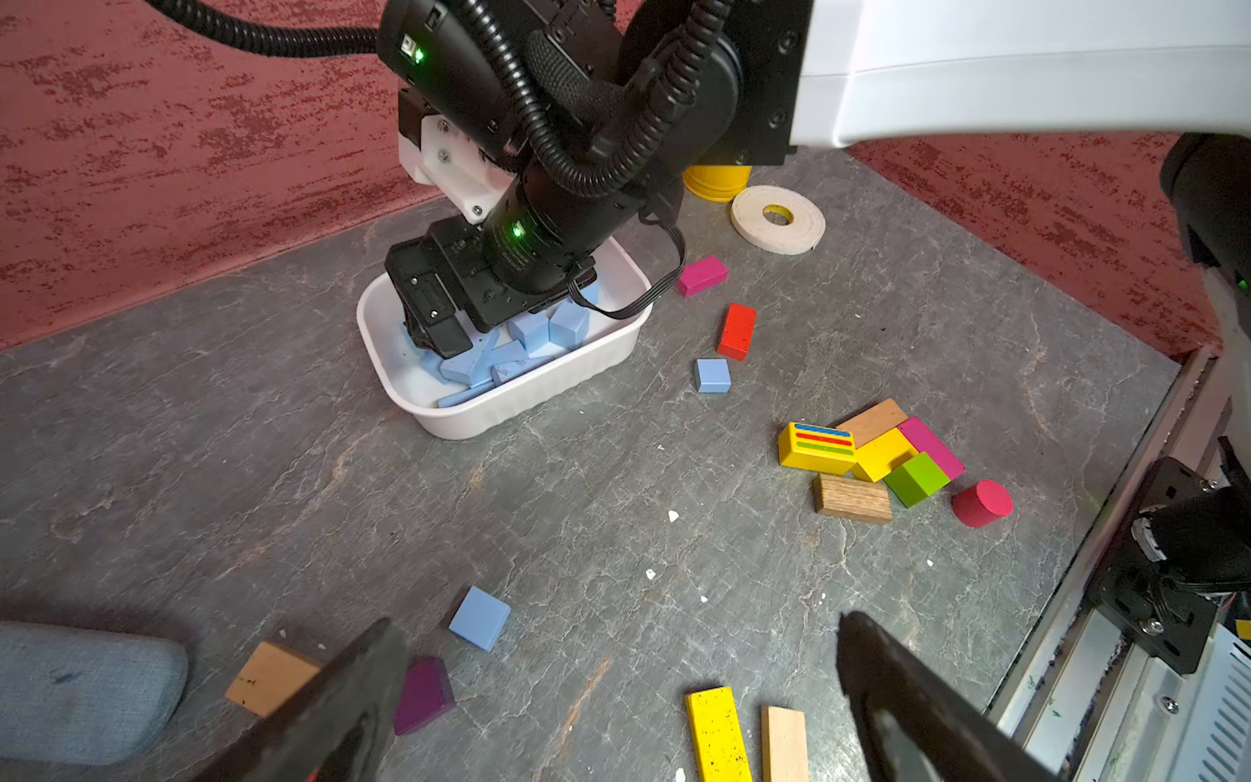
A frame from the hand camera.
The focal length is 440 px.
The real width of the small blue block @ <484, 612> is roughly 3.3 cm.
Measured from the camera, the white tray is 36.4 cm away.
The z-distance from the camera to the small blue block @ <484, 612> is 30.5 cm.
